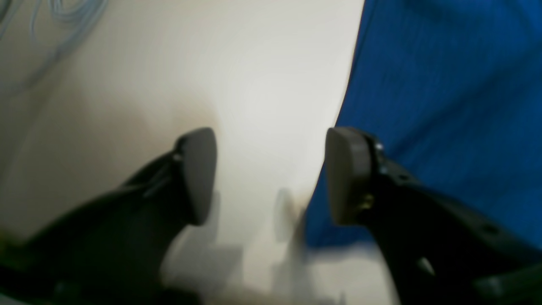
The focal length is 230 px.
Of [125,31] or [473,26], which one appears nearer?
[473,26]

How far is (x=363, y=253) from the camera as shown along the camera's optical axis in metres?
0.196

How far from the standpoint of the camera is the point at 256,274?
0.213 meters

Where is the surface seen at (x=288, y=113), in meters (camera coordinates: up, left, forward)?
(0.041, -0.012, 0.229)

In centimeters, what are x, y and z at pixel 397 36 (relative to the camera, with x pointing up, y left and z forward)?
(11.1, -11.4, 21.4)

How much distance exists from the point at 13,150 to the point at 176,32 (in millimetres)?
275

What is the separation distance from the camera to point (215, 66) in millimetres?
254

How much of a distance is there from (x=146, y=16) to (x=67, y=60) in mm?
129

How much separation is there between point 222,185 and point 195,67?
13.6cm

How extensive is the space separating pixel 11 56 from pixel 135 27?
0.741ft

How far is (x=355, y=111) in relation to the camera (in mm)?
213

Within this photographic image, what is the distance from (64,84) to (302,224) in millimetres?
355

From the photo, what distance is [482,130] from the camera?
18.8 centimetres

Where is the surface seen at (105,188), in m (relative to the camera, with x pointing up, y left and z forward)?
(-0.039, 0.195, 0.262)

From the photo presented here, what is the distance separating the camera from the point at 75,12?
0.319 meters

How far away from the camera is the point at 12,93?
1.059 ft

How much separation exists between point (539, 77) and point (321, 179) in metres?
0.197

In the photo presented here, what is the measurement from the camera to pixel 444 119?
195mm

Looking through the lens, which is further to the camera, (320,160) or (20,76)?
(20,76)

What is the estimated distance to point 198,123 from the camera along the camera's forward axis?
0.815 feet
